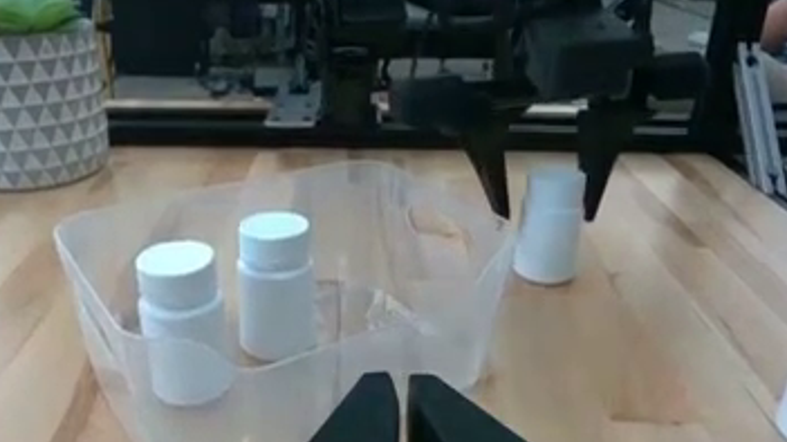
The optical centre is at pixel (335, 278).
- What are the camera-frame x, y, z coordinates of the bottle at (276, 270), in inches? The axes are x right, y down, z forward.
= (-1.2, -0.2, 14.4)
